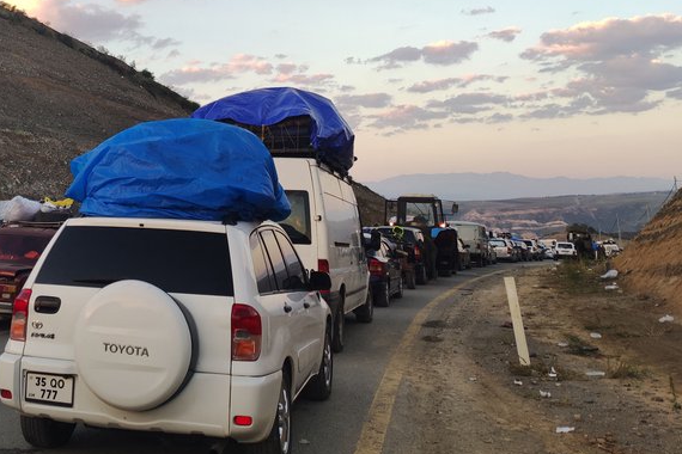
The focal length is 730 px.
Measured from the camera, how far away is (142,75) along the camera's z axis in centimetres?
6264

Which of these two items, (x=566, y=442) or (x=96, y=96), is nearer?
(x=566, y=442)

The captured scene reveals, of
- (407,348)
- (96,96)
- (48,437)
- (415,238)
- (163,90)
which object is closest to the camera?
(48,437)

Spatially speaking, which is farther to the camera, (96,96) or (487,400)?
(96,96)

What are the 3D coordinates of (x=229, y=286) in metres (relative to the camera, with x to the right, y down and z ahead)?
(-0.68, 0.36, 4.48)

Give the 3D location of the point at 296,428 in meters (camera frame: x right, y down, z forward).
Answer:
(-0.37, 1.69, 6.12)

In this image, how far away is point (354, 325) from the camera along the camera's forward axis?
42.4ft

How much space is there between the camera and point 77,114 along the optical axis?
43.2 meters

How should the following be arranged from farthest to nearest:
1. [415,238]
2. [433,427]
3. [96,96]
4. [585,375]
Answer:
1. [96,96]
2. [415,238]
3. [585,375]
4. [433,427]

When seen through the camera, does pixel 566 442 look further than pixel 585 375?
No

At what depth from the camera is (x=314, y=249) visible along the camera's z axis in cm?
910

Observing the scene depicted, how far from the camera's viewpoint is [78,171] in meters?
5.79

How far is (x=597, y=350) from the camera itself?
10.3 metres

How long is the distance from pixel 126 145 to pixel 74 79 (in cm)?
4699

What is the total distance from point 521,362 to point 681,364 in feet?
6.64

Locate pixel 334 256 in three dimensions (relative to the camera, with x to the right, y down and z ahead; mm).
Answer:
(-86, 383, 9557)

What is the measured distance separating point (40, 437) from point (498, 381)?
4.98m

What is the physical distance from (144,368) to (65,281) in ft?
2.84

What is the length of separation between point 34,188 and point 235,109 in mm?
23080

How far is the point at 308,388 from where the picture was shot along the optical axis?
704cm

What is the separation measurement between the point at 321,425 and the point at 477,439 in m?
1.31

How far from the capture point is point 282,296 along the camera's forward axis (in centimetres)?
530

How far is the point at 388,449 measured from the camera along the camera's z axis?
551 centimetres
